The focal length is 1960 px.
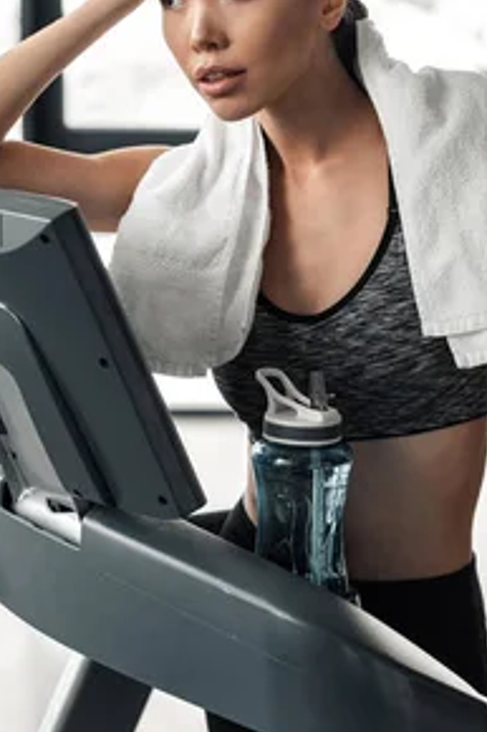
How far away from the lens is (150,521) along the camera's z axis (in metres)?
1.32

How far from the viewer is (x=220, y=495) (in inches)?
188

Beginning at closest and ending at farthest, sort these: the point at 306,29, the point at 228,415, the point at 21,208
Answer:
the point at 21,208 → the point at 306,29 → the point at 228,415

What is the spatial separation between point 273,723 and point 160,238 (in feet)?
1.46

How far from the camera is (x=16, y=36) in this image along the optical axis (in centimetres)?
548

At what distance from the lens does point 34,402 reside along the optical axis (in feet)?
4.25

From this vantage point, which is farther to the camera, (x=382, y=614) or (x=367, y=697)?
(x=382, y=614)

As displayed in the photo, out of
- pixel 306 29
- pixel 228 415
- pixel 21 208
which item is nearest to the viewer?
pixel 21 208

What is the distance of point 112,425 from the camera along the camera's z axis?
49.4 inches

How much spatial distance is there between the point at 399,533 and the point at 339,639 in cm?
42

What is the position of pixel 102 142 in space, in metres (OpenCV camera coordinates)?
(-0.40, -0.63, 5.54)

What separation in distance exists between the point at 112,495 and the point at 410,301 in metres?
0.32

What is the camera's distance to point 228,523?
1.73 meters

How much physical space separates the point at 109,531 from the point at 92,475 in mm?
43

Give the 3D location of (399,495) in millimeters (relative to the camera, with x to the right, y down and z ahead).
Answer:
(128, 106, 1603)

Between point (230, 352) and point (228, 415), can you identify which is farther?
point (228, 415)

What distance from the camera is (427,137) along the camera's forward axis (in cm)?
148

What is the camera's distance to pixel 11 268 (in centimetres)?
122

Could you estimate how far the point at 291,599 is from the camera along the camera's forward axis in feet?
4.03

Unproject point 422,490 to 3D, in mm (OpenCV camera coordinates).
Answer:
(147, 103, 1606)

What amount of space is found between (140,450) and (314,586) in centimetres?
14

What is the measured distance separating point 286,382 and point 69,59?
1.06 ft

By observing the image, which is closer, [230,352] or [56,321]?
[56,321]
